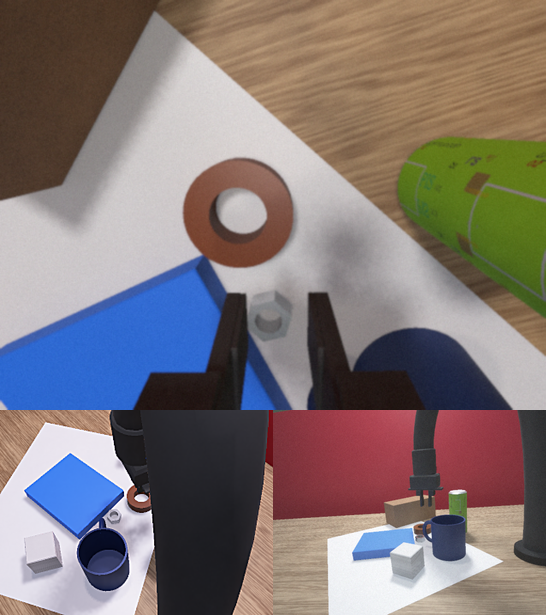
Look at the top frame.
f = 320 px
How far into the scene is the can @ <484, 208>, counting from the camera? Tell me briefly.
Seen from the camera, the can @ <484, 208> lies at a depth of 10.4 cm.

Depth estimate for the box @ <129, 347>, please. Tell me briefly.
From the viewpoint of this photo, the box @ <129, 347> is 19.4 cm away.

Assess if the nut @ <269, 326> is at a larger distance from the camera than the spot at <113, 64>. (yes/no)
yes

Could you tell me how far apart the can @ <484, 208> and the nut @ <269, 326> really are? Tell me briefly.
The real-world distance between the can @ <484, 208> and the nut @ <269, 326> is approximately 14.6 cm.

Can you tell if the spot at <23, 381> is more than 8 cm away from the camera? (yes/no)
yes

